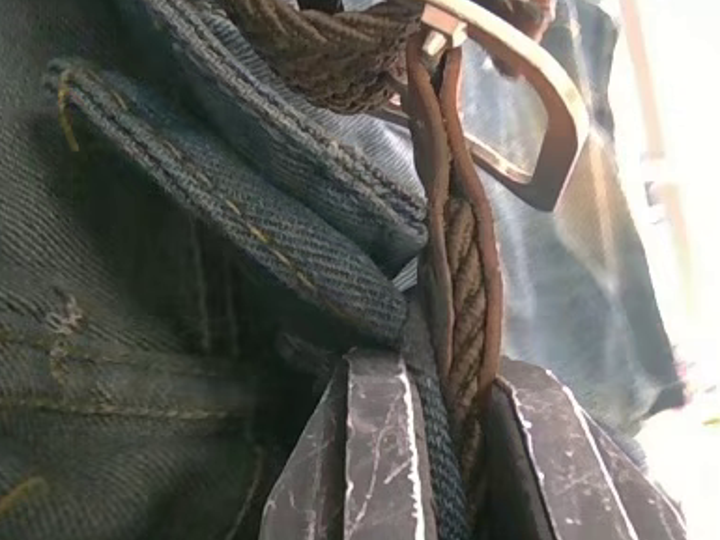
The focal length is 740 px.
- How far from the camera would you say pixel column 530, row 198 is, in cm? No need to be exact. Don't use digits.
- Eleven centimetres.
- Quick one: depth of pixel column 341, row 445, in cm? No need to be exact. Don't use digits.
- Seven centimetres.
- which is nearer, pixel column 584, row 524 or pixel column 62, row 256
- Pixel column 584, row 524.
